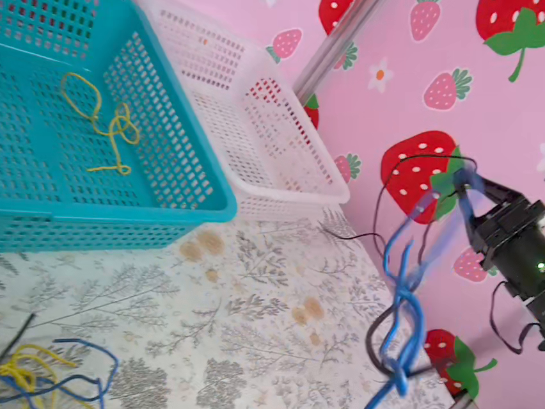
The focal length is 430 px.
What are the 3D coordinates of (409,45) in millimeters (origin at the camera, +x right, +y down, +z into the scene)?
(279, -290, 891)

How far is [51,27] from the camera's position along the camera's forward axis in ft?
2.074

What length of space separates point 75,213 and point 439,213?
66.2cm

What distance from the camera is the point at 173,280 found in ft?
1.752

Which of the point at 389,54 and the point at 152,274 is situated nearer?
the point at 152,274

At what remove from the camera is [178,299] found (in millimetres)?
518

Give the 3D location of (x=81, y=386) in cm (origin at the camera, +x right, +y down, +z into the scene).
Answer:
(-16.9, 15.5, 39.7)

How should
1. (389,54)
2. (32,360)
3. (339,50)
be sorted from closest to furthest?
(32,360) → (389,54) → (339,50)

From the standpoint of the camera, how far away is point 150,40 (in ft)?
2.081

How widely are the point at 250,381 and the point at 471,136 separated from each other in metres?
0.589

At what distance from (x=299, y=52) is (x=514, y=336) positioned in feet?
2.308

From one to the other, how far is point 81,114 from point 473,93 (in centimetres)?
63.9

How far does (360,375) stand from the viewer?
0.616m

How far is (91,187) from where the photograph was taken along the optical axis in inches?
21.69

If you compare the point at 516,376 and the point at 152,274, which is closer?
the point at 152,274

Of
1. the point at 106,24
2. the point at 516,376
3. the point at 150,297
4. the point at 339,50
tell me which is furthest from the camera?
the point at 339,50

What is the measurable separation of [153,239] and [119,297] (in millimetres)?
72

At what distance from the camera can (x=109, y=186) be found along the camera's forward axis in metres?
0.568

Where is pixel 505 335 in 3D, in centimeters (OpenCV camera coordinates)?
(43.6, 22.7, 72.3)

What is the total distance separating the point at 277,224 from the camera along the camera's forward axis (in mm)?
736

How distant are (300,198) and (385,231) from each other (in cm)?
36.1

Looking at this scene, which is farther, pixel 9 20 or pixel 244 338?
pixel 9 20

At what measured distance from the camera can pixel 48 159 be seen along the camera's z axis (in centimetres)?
54.3
